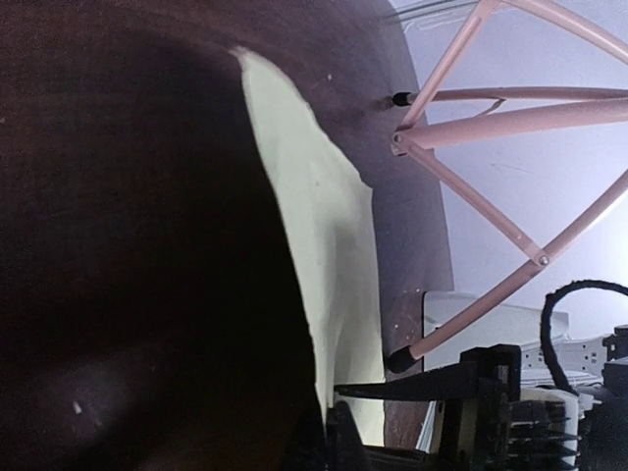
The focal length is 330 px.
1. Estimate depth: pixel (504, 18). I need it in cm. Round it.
Around 58 cm
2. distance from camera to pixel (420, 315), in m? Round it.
Around 0.40 m
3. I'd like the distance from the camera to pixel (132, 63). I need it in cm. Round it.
Around 9 cm
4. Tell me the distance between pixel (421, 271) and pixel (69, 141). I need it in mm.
Around 411 mm
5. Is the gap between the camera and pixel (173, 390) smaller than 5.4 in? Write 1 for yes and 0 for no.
1
